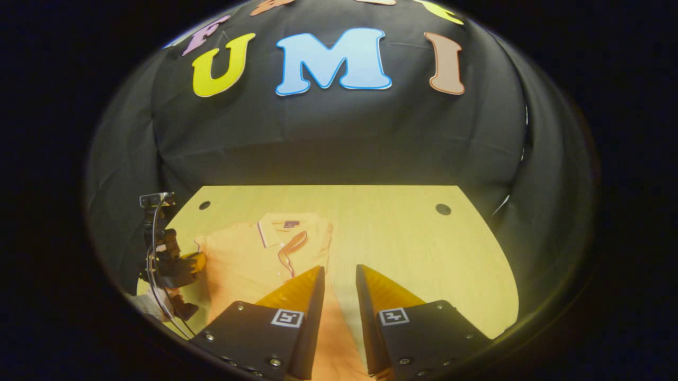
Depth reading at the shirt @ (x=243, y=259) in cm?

35.8

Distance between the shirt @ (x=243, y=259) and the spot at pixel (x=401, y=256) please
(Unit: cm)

39.5

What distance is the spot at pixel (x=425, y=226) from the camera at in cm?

43.8

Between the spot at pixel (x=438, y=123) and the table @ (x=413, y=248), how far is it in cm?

48.5

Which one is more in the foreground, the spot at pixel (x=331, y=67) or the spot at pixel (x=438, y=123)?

spot at pixel (x=331, y=67)

